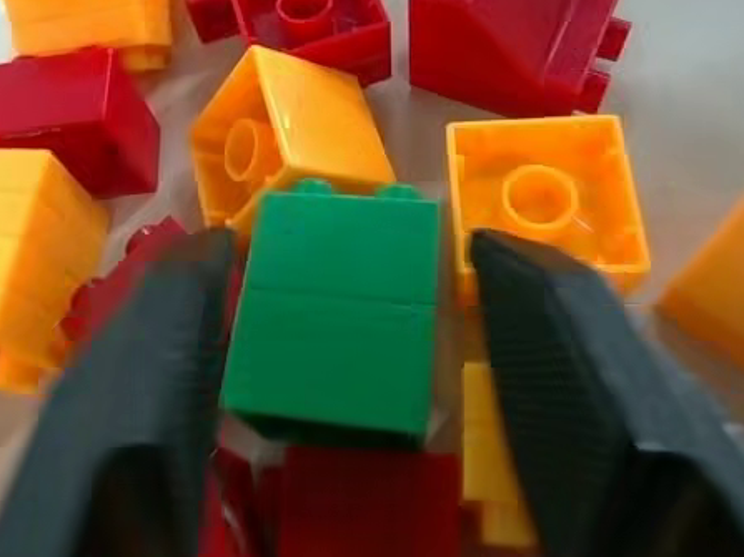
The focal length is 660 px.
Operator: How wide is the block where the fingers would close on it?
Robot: Edge to edge, the block spans 2.9 cm.
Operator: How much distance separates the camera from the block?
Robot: The block has a depth from the camera of 9.7 cm.
